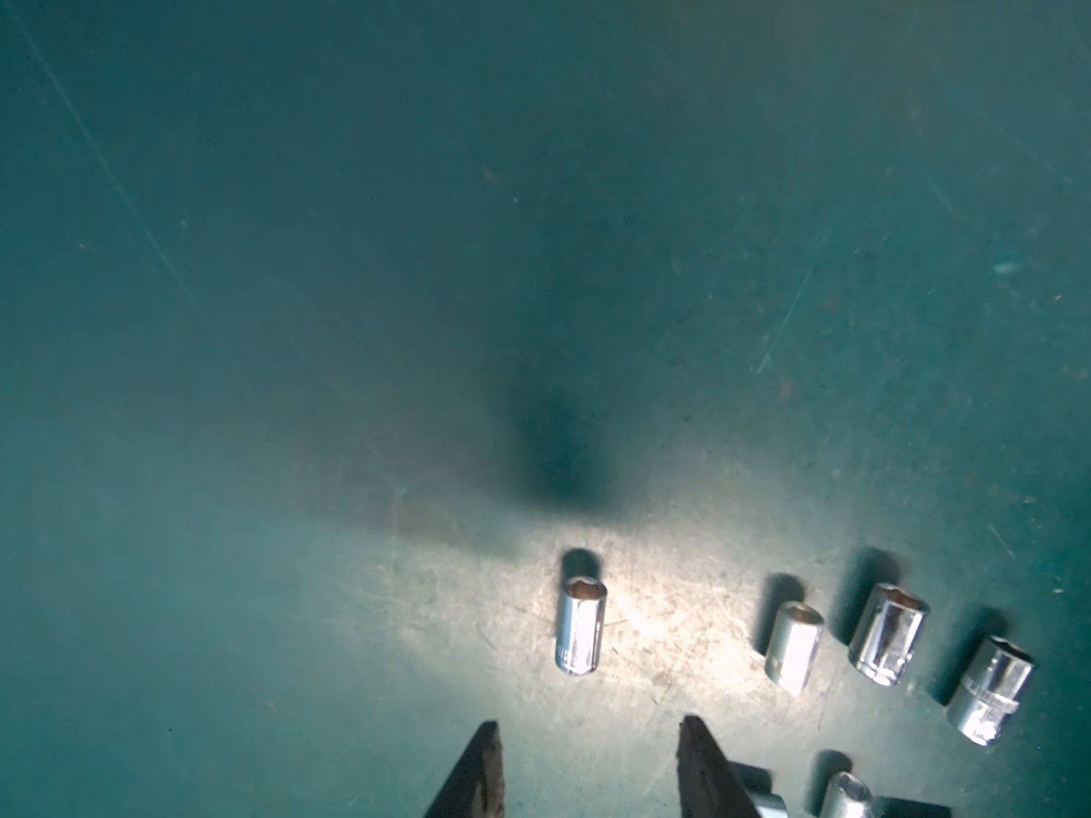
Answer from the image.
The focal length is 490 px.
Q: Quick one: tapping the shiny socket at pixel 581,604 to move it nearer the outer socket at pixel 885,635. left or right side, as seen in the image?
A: left
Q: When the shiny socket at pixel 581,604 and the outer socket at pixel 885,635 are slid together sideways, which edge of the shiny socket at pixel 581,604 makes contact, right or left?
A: right
